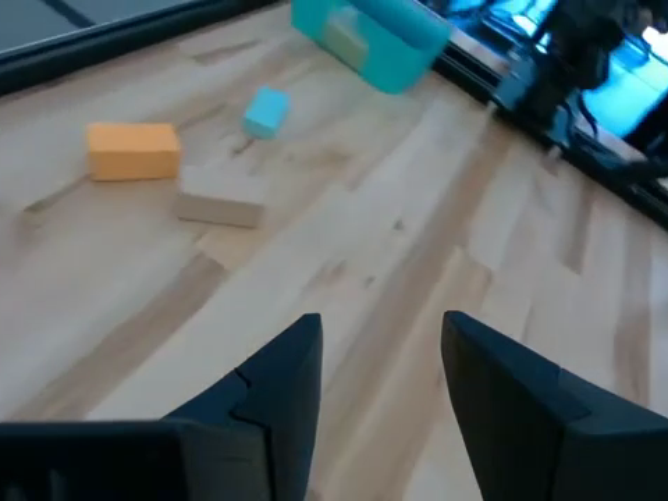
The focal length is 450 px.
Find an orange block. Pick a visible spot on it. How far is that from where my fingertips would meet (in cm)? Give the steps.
Where the fingertips would meet: at (381, 334), depth ≈ 11.0 cm
Orange block: at (132, 148), depth ≈ 32.3 cm
Ahead = object depth - fingertip depth = 32.3 - 11.0 = 21.3 cm
Right of the fingertips ≈ -15.9 cm
Down from the fingertips ≈ -9.6 cm
Distance = sqrt(ahead^2 + right^2 + down^2) = sqrt(21.3^2 + (-15.9)^2 + (-9.6)^2) = 28.3 cm
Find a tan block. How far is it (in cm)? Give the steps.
Location: (221, 196)
Opposite edges: (180, 191), (263, 202)
Size in the image = sqrt((263 - 180)^2 + (202 - 191)^2) = 84 px
Real size ≈ 5.9 cm
Distance from the camera = focal length * real size / size in the image = 450 * 5.9 / 84 = 31.6 cm
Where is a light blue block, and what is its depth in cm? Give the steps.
Location: (269, 109)
Opposite edges: (249, 106), (283, 120)
Size in the image = sqrt((283 - 249)^2 + (120 - 106)^2) = 37 px
Real size ≈ 3.3 cm
Distance from the camera = focal length * real size / size in the image = 450 * 3.3 / 37 = 40.1 cm
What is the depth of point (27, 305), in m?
0.26
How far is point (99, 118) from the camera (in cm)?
36.5
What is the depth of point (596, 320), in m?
0.45
